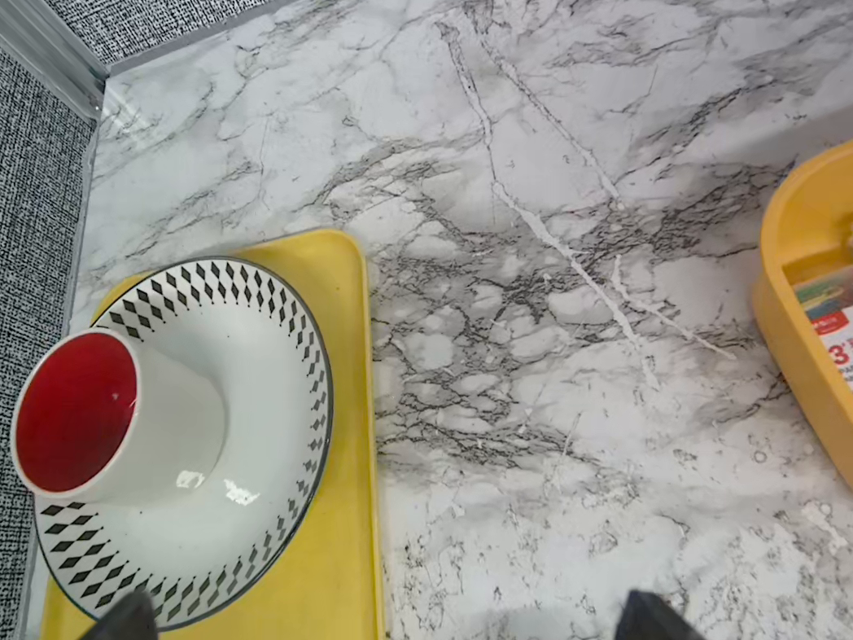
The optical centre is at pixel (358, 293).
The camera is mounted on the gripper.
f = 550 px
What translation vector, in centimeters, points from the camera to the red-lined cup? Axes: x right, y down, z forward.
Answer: (-16.4, 5.7, 31.8)
